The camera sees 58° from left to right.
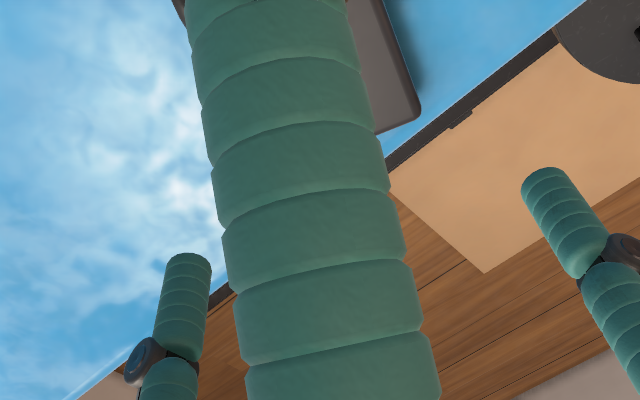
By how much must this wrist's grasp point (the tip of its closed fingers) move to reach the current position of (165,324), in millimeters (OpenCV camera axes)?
(-52, 56, -1)

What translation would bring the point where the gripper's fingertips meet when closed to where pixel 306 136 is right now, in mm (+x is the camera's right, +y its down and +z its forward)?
(-7, 13, -129)

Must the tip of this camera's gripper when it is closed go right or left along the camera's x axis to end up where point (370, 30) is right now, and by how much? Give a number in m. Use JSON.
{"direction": "right", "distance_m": 0.025}

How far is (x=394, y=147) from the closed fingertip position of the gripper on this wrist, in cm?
27.2

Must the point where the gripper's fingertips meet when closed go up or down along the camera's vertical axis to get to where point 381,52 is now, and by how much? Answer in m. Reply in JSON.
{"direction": "up", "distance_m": 0.075}

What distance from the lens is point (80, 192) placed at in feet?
1.45

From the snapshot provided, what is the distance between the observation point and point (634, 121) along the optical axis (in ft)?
4.25

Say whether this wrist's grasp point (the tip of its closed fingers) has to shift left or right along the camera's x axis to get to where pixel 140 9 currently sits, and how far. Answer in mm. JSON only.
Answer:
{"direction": "left", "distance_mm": 118}

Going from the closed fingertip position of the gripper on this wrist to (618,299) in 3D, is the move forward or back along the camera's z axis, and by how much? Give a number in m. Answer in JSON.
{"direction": "back", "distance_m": 0.031}

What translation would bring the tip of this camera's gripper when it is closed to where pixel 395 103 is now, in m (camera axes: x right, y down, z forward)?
(0.045, -0.047, 0.209)

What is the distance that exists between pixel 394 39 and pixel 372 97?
40 millimetres

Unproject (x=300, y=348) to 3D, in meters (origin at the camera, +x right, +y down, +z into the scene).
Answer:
(-0.001, 0.011, 0.042)

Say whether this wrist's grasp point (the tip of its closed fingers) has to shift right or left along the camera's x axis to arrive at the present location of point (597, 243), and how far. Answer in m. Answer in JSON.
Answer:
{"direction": "right", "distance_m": 0.071}

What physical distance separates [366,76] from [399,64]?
22mm

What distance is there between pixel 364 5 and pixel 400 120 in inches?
3.34

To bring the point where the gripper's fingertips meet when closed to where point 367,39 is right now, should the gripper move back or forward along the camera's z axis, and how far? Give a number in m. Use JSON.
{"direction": "forward", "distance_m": 0.180}

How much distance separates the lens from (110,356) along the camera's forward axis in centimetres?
56.7

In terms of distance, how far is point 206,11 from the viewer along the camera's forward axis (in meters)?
0.05

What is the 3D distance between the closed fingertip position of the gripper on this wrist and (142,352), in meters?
0.09

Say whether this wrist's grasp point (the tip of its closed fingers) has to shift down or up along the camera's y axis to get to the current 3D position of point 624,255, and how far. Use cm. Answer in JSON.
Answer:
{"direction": "down", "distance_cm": 3.3}
